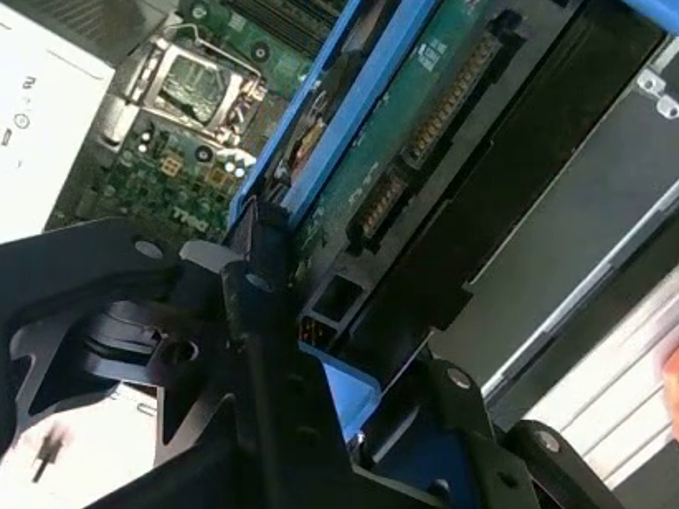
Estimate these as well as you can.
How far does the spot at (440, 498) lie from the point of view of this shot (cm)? 10.0
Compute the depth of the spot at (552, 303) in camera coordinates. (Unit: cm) 34.1
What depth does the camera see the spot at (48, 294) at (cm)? 8.9
